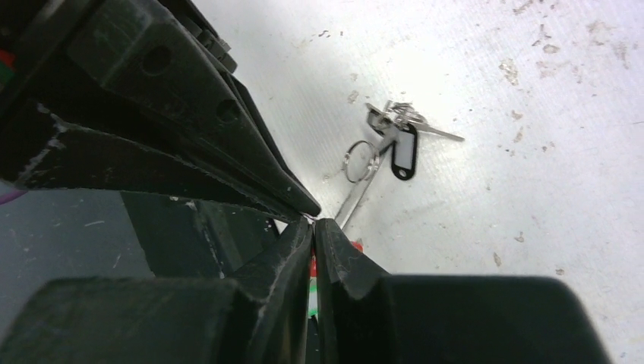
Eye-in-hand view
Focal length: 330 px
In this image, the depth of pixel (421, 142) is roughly 11 inches.
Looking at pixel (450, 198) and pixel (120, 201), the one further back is pixel (120, 201).
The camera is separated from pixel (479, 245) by 10 inches.
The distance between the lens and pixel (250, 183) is 5 inches.
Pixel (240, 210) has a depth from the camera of 12 inches.
